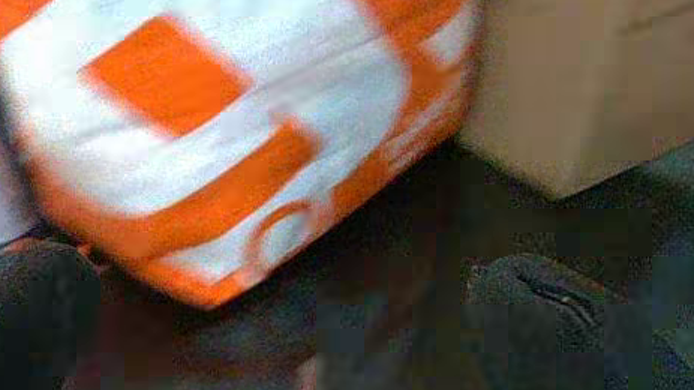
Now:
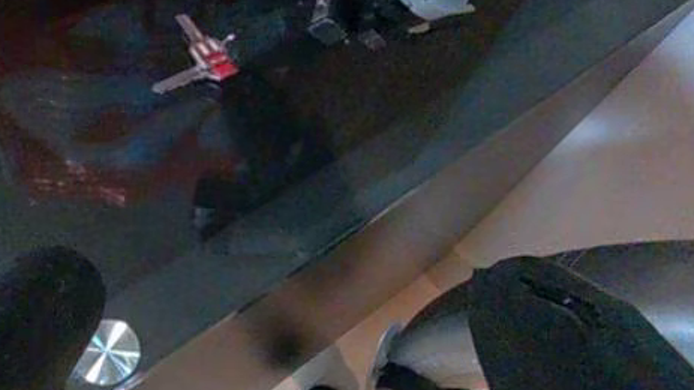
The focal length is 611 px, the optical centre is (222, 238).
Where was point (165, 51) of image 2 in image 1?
[275, 375]
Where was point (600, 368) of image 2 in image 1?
on the gripper
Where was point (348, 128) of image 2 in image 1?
out of view
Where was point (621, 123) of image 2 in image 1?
out of view
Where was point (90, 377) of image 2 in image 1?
out of view
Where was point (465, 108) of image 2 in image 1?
out of view
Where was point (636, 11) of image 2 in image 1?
out of view
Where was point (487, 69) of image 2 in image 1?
hidden
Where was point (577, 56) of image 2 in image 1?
out of view
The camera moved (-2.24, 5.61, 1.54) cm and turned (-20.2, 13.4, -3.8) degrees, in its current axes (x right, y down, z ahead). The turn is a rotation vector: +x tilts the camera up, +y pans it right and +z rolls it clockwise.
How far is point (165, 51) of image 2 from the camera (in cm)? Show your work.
Same point in image 1: (275, 375)
Lens distortion: small
Without the rotation = (275, 375) rotated by (20.2, -13.4, 3.8) degrees = (128, 155)
Shift in y = 155 - 51 = 104 px
Pixels from centre = 155 - 238 = -83 px
Depth = (focal length * move down - pixels from centre * move ahead) / shift = (611 * 5.61 - (-83) * 1.54) / 104 = (3427.71 - (-127.82)) / 104 = 3555.53 / 104 = 34.2 cm
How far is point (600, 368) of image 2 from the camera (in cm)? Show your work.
Same point in image 1: it moves with the camera, so can't triangulate
Depth by eye ~ 7.2 cm
